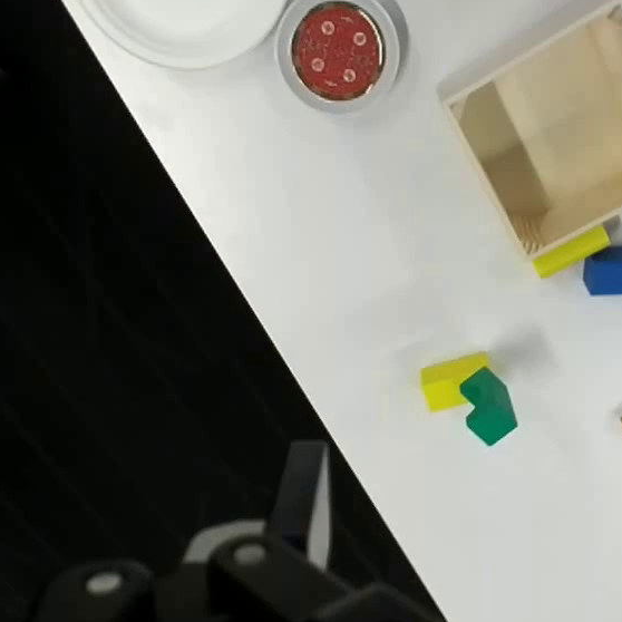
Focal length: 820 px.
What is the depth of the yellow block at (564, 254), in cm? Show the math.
Real span ≈ 5.8 cm
Opposite edges: (536, 269), (606, 234)
Apparent span = √((606 - 536)² + (269 - 234)²) = 78 px
Depth = focal length × real span / apparent span = 820 × 5.8 / 78 = 61.0 cm
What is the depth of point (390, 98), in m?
0.595
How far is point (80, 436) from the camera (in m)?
1.573
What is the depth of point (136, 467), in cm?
161.2
